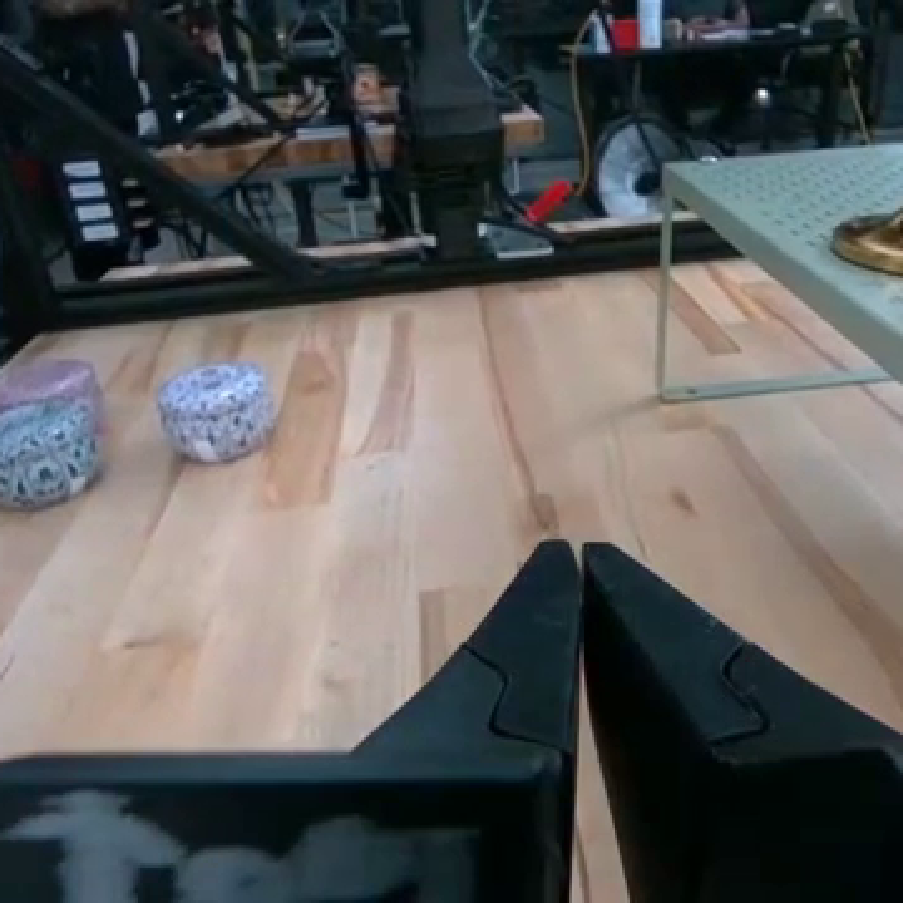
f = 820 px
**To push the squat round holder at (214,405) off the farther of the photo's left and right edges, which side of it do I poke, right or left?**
Left.

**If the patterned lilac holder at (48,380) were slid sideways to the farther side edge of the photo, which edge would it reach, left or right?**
Right.

